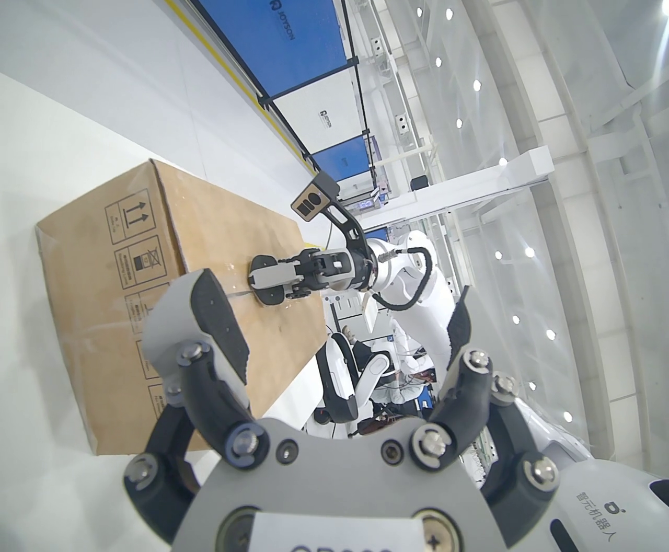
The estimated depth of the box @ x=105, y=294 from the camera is 20.1cm.
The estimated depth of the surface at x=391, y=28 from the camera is 532.8cm.
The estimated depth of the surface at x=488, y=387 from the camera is 7.2cm.
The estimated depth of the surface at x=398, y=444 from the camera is 6.0cm.
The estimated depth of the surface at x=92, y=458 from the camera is 21.8cm.
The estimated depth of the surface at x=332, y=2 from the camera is 186.3cm.
